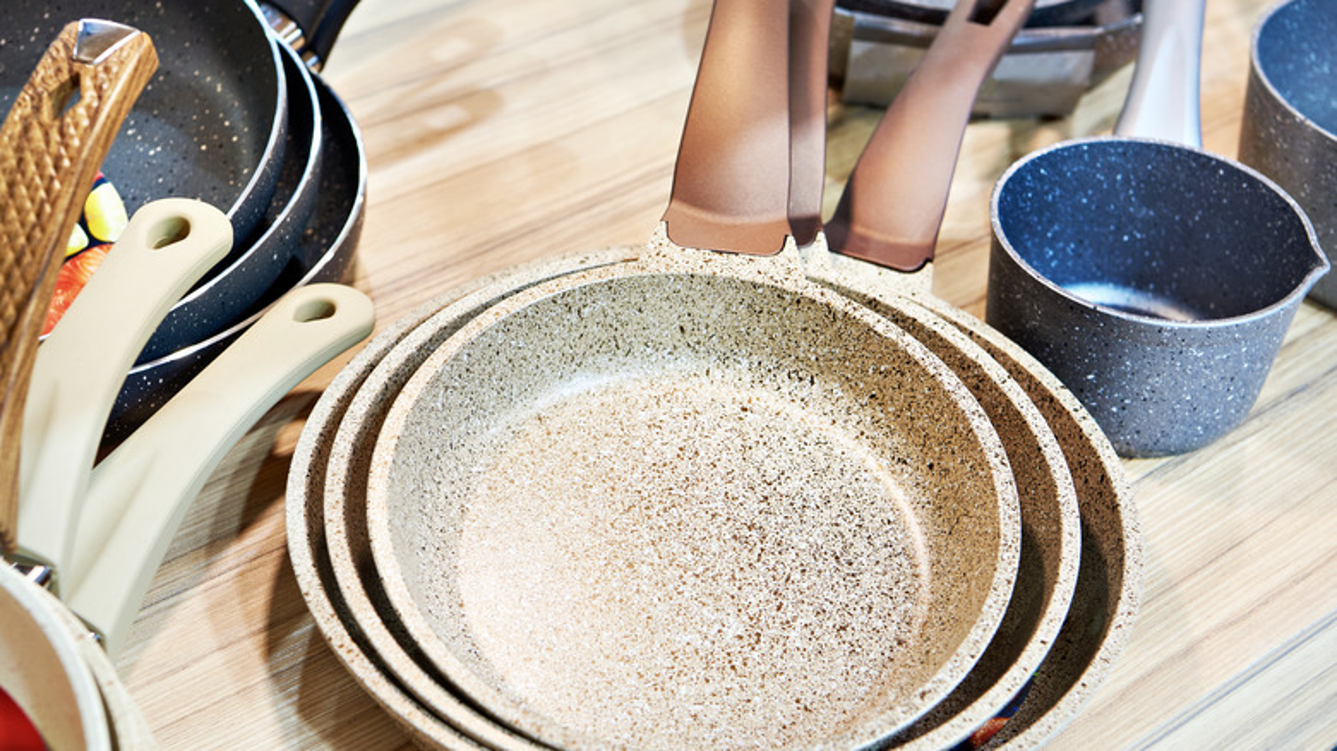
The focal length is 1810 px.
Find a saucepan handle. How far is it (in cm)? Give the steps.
Location: (196, 450)
Endpoints: (69, 604), (333, 285)
Size in the image = sqrt((333 - 69)^2 + (604 - 285)^2) = 414 px
True size ≈ 15.0 cm
Depth = focal length * true size / size in the image = 1810 * 15.0 / 414 = 65.6 cm
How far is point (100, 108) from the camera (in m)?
0.606
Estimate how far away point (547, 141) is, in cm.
90.3
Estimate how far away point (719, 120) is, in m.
0.756
